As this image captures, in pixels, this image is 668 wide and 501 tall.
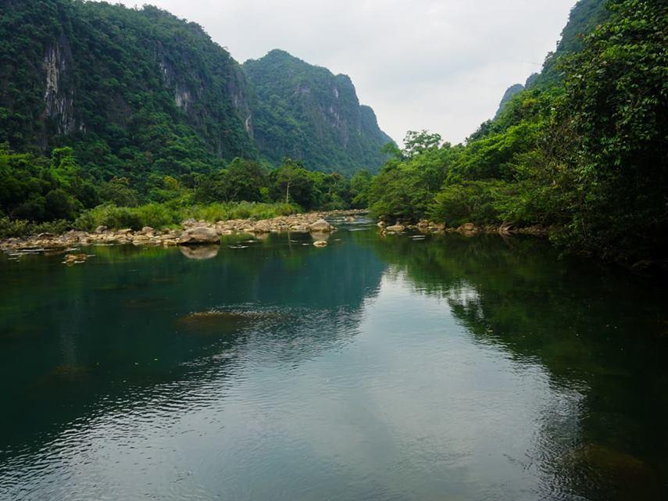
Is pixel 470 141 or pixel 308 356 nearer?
pixel 308 356

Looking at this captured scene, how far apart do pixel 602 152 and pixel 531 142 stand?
20.9 metres

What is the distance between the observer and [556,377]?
7618 millimetres

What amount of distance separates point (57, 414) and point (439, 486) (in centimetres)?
538

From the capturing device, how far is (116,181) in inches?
2255

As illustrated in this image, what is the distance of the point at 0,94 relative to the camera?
58.6m

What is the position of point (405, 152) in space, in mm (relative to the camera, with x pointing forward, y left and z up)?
(64616, -9725, 13203)

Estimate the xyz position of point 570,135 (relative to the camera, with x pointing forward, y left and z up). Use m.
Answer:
(12.54, -6.23, 3.02)

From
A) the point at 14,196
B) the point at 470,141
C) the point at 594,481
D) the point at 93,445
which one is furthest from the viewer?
the point at 470,141

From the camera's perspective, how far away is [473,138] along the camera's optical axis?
188ft

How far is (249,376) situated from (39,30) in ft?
262

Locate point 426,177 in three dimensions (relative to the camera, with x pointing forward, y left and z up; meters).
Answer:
(42.10, -8.13, 6.47)

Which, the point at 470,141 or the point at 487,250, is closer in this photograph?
the point at 487,250

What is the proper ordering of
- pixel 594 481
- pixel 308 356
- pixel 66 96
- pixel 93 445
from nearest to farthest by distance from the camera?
pixel 594 481 < pixel 93 445 < pixel 308 356 < pixel 66 96

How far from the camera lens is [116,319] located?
39.7 feet

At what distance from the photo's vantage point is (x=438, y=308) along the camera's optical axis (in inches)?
500

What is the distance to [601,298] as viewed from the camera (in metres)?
12.7

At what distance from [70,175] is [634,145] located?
49248 millimetres

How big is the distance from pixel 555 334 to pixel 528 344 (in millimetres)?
923

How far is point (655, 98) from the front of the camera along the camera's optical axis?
25.0 ft

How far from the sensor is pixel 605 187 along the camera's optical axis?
37.7ft

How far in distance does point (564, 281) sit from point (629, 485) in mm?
11434

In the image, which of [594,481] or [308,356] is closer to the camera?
[594,481]
